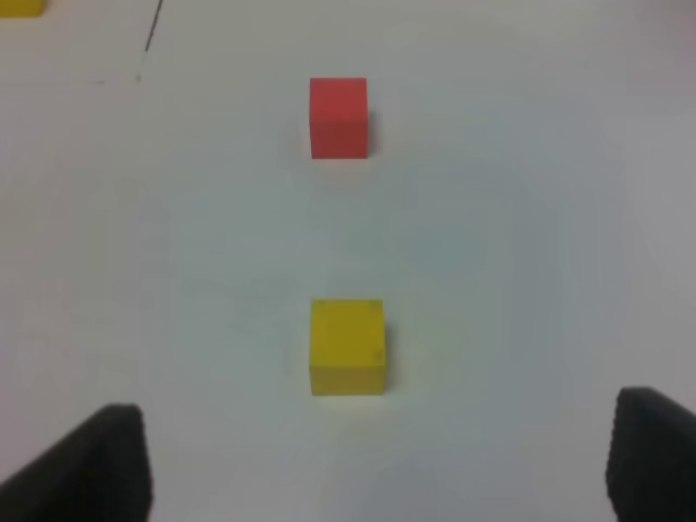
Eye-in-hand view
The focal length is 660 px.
Depth check: is the spot at pixel (74, 162) in front of the yellow cube located at (346, 345) from the camera's point of view? Return a boolean.

false

How long would a straight line from the red cube located at (337, 116) to the spot at pixel (74, 162) be?

about 19.0 centimeters

Has the red cube located at (337, 116) got more than 80 centimeters of space between it and the camera? Return a boolean.

false

I'm checking: the spot at pixel (665, 64) further than 20 centimeters from the camera? Return a boolean.

true

